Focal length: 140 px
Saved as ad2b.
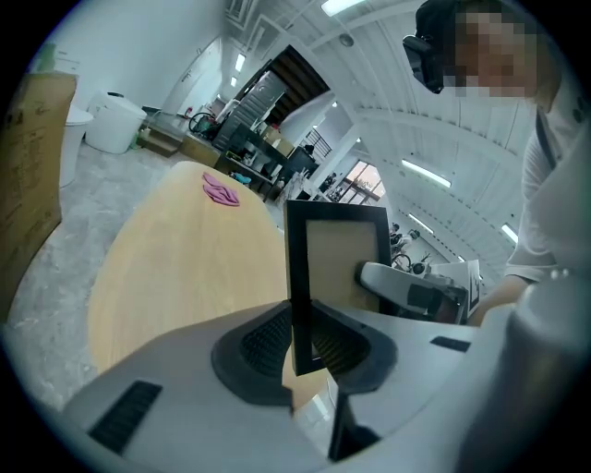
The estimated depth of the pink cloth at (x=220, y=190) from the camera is 0.507m.
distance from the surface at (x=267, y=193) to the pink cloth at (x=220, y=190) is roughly 1.918m
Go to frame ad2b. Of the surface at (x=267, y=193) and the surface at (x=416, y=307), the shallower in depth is the surface at (x=416, y=307).
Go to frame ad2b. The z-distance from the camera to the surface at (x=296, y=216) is 0.125m.
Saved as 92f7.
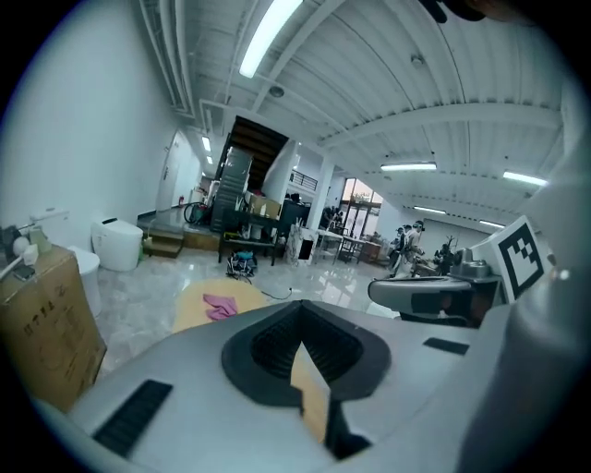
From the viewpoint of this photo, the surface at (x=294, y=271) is 2.543m away.
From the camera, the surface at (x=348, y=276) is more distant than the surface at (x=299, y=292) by 1.134m.
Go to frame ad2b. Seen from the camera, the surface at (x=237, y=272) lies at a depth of 0.296m.
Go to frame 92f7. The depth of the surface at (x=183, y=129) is 2.507m.
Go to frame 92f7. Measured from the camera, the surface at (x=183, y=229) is 2.073m away.
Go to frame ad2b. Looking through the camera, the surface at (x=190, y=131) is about 1.874m away.
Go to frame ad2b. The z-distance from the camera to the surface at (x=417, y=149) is 2.085m.
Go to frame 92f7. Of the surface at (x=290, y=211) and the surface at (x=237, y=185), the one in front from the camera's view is the surface at (x=237, y=185).
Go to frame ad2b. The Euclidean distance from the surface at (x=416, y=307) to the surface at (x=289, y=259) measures 0.121m.
